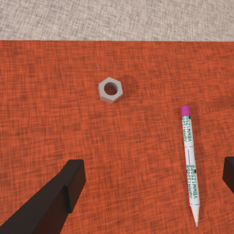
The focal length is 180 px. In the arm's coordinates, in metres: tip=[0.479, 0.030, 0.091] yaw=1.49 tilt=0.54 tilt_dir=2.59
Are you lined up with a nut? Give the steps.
Nut: pixel (112, 84)
Going straight down, the gripper lands at: (122, 163)
Gap right in the picture ≈ -0.013 m
Gap up in the picture ≈ 0.094 m
Picture right, in the arm's axes = (cos(yaw), sin(yaw)) = (cos(1.49), sin(1.49)) = (0.081, 0.997)
Picture up, in the arm's axes = (-sin(yaw), cos(yaw)) = (-0.997, 0.081)
Move = gap right · picture right + gap up · picture up = -0.013 · (0.081, 0.997) + 0.094 · (-0.997, 0.081) = (-0.095, -0.005) m
Target = tip + move = (0.479, 0.030) + (-0.095, -0.005) = (0.384, 0.025) m
Length of the move = √((-0.095)² + (-0.005)²) = 0.095 m
Lined up (within 0.02 m)? 0.095 ≥ 0.02, so no
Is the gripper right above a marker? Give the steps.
Marker: pixel (190, 162)
Going straight down, the gripper lands at: (122, 163)
Gap right in the picture ≈ 0.083 m
Gap up in the picture ≈ 0.001 m
Picture right, in the arm's axes = (cos(yaw), sin(yaw)) = (cos(1.49), sin(1.49)) = (0.081, 0.997)
Picture up, in the arm's axes = (-sin(yaw), cos(yaw)) = (-0.997, 0.081)
Move = gap right · picture right + gap up · picture up = 0.083 · (0.081, 0.997) + 0.001 · (-0.997, 0.081) = (0.006, 0.083) m
Target = tip + move = (0.479, 0.030) + (0.006, 0.083) = (0.485, 0.113) m
Length of the move = √(0.006² + 0.083²) = 0.083 m
Lined up (within 0.02 m)? 0.083 ≥ 0.02, so no
